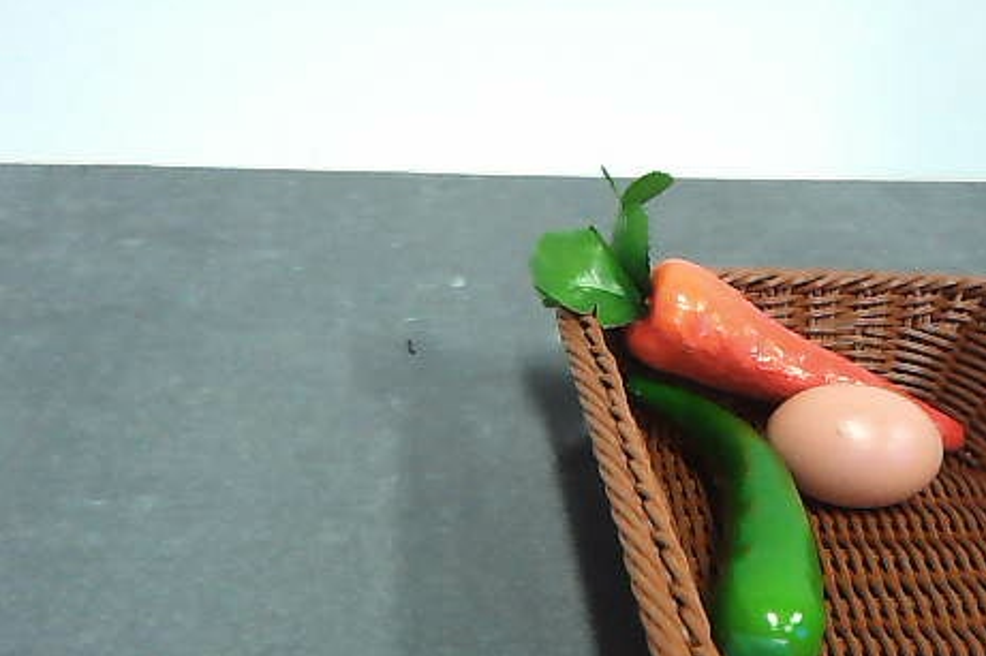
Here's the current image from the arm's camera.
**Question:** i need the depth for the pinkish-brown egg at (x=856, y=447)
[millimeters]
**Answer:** 330 mm

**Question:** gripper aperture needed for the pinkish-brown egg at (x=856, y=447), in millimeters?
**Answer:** 59 mm

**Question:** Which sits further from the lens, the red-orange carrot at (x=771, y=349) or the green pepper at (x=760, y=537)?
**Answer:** the red-orange carrot

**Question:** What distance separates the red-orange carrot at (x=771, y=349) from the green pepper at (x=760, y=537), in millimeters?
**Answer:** 104 mm

